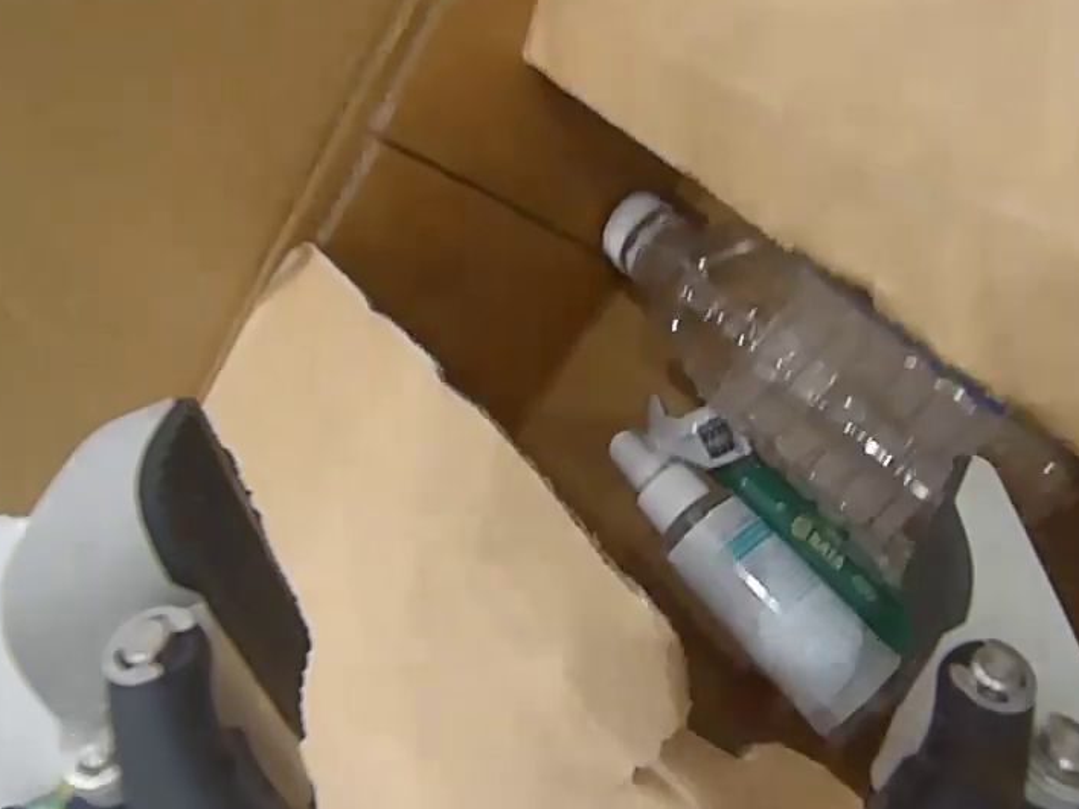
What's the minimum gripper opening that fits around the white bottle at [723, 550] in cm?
3.5 cm
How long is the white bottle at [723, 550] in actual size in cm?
It's 12.6 cm long.
